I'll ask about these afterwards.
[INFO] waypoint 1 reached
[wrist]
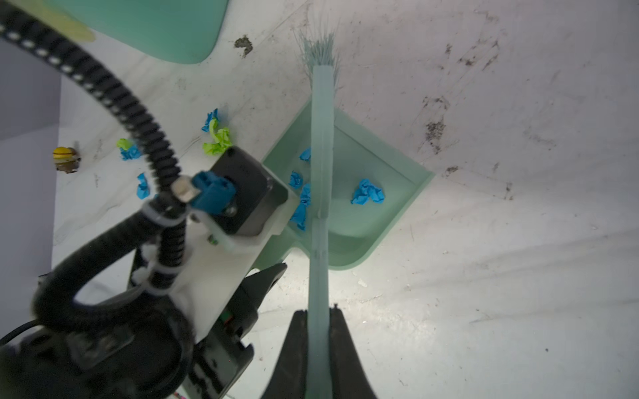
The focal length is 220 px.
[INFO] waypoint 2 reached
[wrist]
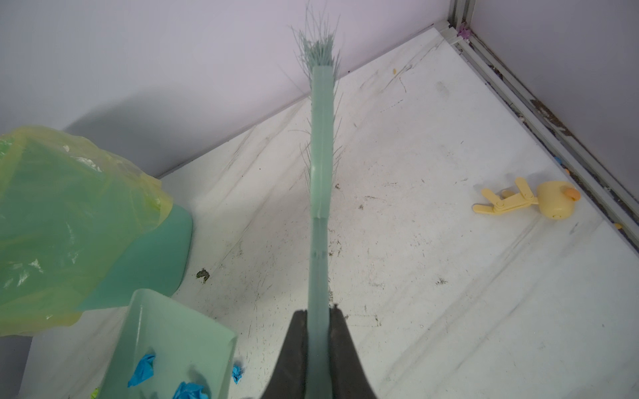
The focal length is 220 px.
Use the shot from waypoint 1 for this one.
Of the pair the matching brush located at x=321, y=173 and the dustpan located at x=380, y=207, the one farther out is the dustpan.
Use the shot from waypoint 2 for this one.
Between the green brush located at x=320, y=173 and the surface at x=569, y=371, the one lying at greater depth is the surface at x=569, y=371.
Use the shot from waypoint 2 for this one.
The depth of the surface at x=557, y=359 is 23.6 centimetres.
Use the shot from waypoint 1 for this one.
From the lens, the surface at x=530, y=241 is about 17.6 centimetres away.
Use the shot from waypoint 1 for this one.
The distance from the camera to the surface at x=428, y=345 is 20.3 centimetres.
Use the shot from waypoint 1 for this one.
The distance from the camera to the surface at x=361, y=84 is 23.0 centimetres.
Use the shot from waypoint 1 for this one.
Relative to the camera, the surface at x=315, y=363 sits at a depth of 7.3 centimetres.
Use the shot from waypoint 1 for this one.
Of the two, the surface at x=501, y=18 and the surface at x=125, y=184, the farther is the surface at x=125, y=184.
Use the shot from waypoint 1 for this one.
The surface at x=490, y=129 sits 18.7 centimetres from the camera.
